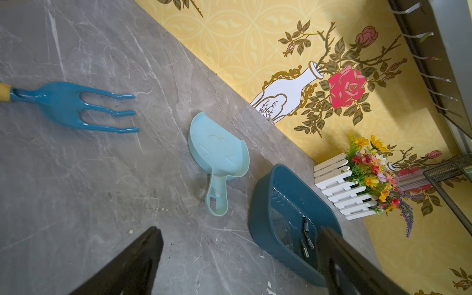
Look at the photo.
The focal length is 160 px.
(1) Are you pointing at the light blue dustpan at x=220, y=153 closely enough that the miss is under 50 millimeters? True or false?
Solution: False.
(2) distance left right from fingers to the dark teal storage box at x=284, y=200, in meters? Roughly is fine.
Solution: I'd say 0.12 meters right.
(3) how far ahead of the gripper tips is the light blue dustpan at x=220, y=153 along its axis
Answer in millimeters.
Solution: 242 millimeters along the approach axis.
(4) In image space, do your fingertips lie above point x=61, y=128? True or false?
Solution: False.
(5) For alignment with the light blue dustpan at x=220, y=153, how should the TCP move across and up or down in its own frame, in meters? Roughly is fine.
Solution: It's 0.04 meters left and 0.09 meters down in the gripper's frame.
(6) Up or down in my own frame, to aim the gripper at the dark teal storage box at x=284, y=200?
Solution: Move the gripper down.
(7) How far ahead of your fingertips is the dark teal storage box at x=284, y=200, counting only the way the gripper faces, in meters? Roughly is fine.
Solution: 0.25 meters along the approach axis.
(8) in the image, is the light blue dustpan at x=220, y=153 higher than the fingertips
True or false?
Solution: True.
